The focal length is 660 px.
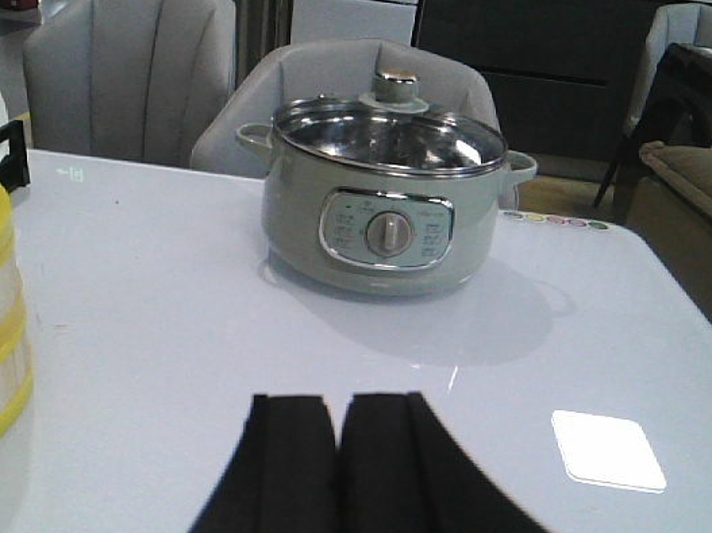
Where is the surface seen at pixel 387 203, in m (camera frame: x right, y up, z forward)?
(0.027, 0.055, 0.578)

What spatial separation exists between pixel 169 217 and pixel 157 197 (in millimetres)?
59

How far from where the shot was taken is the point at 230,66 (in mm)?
1365

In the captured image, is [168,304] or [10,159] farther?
[10,159]

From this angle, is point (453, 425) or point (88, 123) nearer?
point (453, 425)

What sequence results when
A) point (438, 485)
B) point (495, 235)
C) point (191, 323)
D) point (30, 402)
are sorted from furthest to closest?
point (495, 235) → point (191, 323) → point (30, 402) → point (438, 485)

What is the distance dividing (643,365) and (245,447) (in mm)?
588

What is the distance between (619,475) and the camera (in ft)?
1.577

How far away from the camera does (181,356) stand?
21.03 inches

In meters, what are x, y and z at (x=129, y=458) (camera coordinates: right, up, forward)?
(-0.149, -0.125, 0.433)

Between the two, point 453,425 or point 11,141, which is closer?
point 453,425

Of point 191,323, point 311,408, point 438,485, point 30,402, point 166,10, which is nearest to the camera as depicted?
point 438,485

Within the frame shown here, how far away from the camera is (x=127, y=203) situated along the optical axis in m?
0.779

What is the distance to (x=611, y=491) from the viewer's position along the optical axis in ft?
1.529

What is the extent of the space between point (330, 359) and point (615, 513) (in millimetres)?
235

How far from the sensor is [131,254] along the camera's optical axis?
67.3 centimetres

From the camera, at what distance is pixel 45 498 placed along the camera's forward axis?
15.59 inches

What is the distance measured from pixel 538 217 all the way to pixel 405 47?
0.350 m

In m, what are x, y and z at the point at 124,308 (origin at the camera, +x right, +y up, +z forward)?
(-0.205, -0.037, 0.586)

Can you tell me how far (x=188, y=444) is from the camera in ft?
1.481

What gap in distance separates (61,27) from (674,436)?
1398 mm

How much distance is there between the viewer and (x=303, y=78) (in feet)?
3.324

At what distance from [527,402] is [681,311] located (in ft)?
0.915
